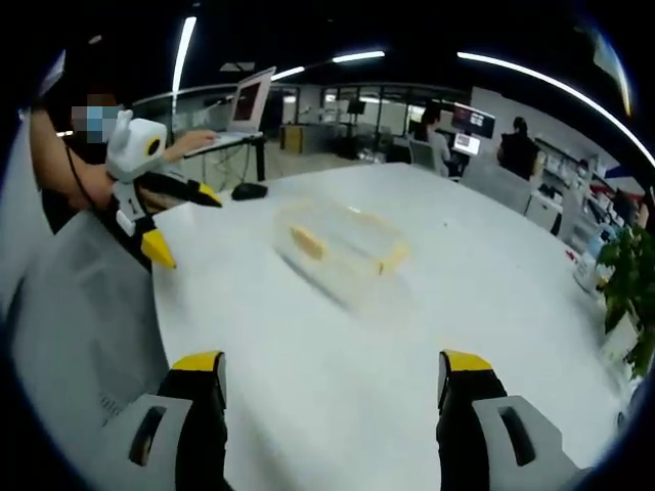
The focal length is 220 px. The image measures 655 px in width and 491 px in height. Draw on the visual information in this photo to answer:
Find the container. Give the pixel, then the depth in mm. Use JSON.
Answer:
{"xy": [343, 248], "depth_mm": 365}

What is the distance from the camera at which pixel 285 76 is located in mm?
4368

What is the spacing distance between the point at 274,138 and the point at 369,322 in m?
6.04

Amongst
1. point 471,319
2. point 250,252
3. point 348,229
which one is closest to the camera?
point 471,319

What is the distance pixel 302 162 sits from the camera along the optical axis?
4.07 metres

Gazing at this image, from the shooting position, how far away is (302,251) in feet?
0.90

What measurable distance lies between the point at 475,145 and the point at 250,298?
3.38 metres

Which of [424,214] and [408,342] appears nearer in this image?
[408,342]

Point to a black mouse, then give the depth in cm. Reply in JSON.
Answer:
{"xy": [250, 190], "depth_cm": 51.7}

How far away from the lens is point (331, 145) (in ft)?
16.42

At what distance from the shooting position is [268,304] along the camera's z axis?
0.26 metres

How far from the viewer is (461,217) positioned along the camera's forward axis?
1.765 ft

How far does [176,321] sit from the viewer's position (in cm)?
21.1

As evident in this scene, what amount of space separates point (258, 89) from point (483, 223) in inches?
33.81

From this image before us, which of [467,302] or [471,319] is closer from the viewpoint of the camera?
[471,319]

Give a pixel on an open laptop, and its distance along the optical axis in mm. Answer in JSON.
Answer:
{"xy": [251, 103], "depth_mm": 613}

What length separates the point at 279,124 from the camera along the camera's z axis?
4994mm

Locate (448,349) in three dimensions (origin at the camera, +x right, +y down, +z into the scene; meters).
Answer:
(0.140, 0.116, 0.210)

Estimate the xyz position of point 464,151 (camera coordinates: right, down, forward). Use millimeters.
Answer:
(1921, -1435, 2446)

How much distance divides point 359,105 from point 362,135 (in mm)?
910
